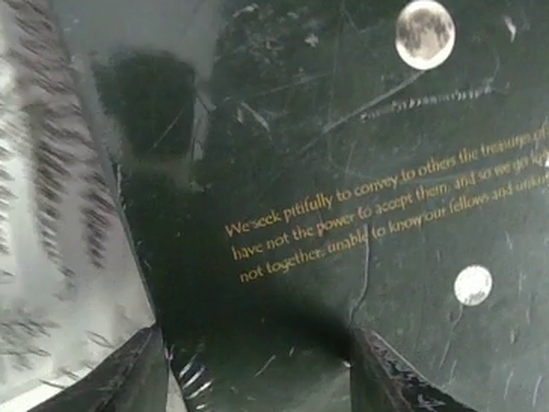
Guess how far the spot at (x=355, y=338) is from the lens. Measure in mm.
133
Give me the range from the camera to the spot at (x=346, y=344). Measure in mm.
142
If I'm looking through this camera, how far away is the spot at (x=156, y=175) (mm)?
127
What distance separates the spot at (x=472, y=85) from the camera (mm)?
139
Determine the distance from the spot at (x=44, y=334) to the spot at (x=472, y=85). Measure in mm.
109
